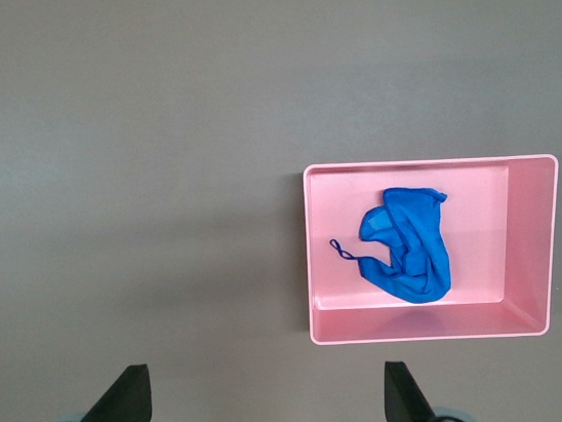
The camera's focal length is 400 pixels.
- lens-to-pink bin at (531, 245) distance: 53.8 cm.
- the spot at pixel (427, 376) depth: 63.1 cm.
- the spot at pixel (128, 374) or the spot at pixel (551, 101) in front: The spot at pixel (128, 374).
- true distance the pink bin at (531, 245) to the spot at pixel (551, 101): 21.6 cm.
- distance camera to the spot at pixel (465, 85): 57.2 cm.
- the spot at pixel (167, 365) observed depth: 65.0 cm.
- depth reading for the spot at pixel (272, 71): 58.4 cm.
